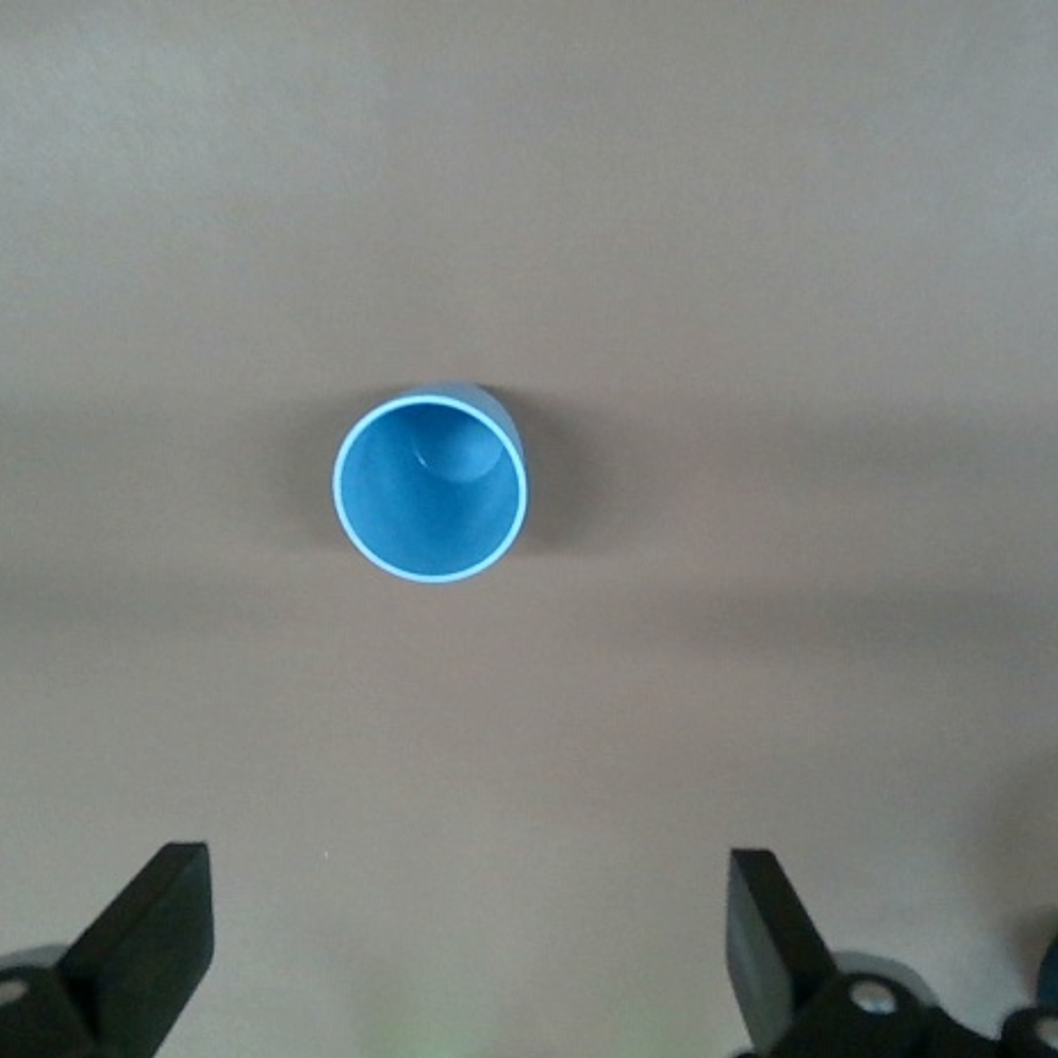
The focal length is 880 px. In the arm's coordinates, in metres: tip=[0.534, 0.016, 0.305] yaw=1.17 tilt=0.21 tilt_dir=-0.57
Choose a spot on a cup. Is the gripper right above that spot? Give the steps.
Cup: pixel (435, 485)
Going straight down, the gripper lands at: (521, 529)
Offset right in the image ≈ -0.047 m
Offset up in the image ≈ -0.002 m
Image right, in the arm's axes = (cos(yaw), sin(yaw)) = (cos(1.17), sin(1.17)) = (0.390, 0.921)
Image up, in the arm's axes = (-sin(yaw), cos(yaw)) = (-0.921, 0.390)
Move = offset right × image right + offset up × image up = -0.047 × (0.390, 0.921) + (-0.002) × (-0.921, 0.390) = (-0.016, -0.044) m
Goal = tip + move = (0.534, 0.016) + (-0.016, -0.044) = (0.518, -0.028) m
Length of the move = √((-0.016)² + (-0.044)²) = 0.047 m
Lined up (within 0.02 m)? 0.047 ≥ 0.02, so no
